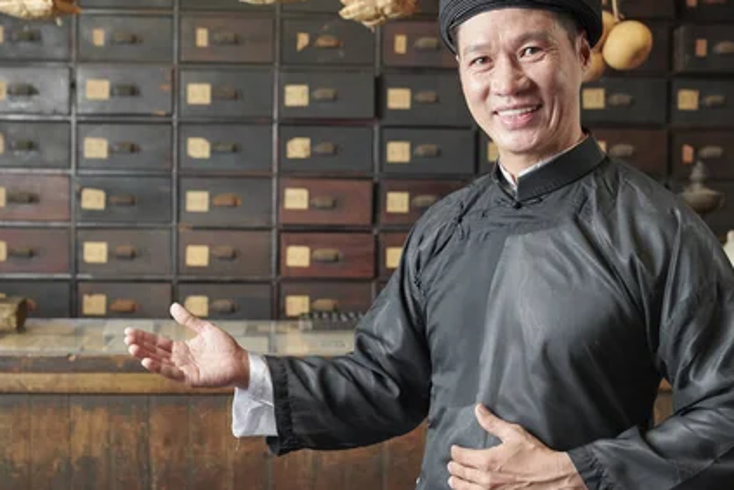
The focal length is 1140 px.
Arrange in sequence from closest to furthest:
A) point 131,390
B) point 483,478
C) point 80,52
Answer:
point 483,478 → point 131,390 → point 80,52

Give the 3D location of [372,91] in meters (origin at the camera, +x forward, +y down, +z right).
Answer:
(4.53, -0.61, 0.02)

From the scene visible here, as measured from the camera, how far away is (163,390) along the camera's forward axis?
273 cm

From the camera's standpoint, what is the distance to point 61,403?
2.74m

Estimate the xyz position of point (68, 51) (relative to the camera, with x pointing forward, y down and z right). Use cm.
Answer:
(450, -77, -119)

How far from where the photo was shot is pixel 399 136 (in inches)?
180

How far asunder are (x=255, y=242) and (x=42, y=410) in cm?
193

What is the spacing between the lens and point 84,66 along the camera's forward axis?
14.8 feet

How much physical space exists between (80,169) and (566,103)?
351 centimetres

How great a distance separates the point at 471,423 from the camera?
133 centimetres

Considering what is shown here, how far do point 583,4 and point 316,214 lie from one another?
10.9 ft

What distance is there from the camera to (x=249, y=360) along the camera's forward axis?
4.74ft

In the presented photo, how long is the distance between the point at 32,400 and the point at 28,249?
192 cm

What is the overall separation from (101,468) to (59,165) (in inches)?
81.5

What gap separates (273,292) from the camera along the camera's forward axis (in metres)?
4.60

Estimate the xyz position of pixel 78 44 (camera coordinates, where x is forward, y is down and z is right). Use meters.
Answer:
(4.50, -0.80, -1.14)

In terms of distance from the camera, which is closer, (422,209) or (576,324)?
(576,324)

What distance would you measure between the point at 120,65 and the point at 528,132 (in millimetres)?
3457

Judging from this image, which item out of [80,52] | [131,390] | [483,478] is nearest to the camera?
[483,478]

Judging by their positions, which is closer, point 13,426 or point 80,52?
point 13,426

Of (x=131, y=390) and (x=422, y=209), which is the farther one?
(x=422, y=209)

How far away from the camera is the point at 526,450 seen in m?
1.22

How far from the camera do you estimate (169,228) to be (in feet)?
15.0
